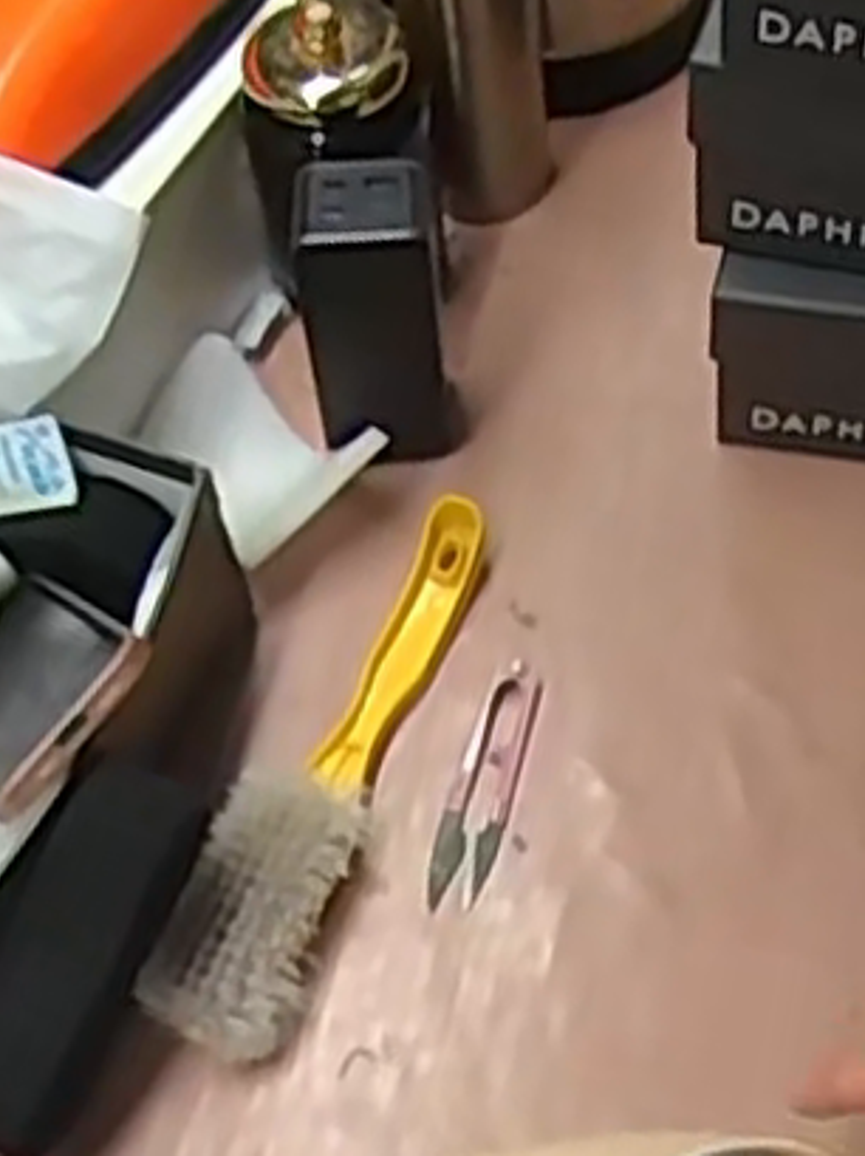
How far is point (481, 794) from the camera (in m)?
0.684
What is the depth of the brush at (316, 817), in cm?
67.9
